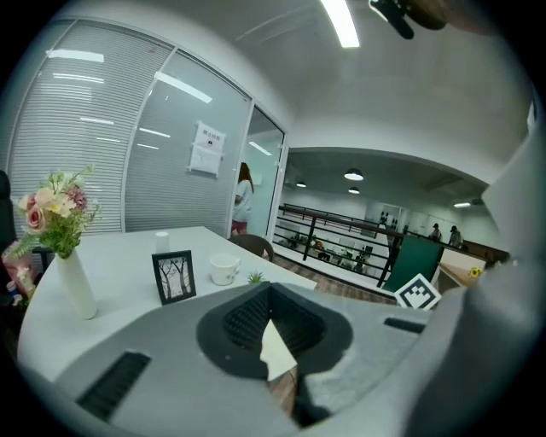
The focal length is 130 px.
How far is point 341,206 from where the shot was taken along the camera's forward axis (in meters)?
5.166

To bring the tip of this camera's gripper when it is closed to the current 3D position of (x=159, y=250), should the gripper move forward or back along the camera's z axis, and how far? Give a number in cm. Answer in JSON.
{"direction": "forward", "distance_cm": 16.6}

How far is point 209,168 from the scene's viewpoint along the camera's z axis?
1.162 meters

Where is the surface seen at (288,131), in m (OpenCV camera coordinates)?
(0.300, -1.576, 2.050)

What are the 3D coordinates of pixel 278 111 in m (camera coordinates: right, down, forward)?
(0.102, -1.714, 1.709)

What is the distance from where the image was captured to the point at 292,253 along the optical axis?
2395 millimetres

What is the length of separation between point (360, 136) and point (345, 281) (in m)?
2.224

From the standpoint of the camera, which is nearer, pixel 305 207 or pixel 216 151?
pixel 216 151

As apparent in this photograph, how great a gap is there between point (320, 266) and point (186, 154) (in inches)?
94.46

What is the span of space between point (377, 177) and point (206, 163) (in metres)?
5.690

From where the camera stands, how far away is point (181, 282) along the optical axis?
12.17 inches

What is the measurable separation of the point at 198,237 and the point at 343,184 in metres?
5.644

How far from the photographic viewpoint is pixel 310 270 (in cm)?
202.8

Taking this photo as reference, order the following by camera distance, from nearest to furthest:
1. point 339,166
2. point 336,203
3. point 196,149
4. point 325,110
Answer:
point 196,149
point 325,110
point 339,166
point 336,203

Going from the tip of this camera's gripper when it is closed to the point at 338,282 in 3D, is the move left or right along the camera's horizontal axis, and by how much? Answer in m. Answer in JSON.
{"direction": "right", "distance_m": 1.024}

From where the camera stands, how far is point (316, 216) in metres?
2.096

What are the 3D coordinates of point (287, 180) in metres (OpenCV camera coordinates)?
(0.689, -1.649, 5.464)

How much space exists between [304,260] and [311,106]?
2884mm

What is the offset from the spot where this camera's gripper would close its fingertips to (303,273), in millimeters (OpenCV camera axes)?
(486, 829, 1807)

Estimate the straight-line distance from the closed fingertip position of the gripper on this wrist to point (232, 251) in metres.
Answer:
0.661

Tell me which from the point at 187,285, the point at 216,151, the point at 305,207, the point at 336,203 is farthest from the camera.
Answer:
the point at 305,207

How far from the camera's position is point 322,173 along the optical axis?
5255 millimetres

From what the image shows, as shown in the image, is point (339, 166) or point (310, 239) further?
point (339, 166)

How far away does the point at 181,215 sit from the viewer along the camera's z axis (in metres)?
1.051

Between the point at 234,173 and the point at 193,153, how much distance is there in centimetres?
52.7

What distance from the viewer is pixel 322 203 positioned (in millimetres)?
5564

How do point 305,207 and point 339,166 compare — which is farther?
point 305,207
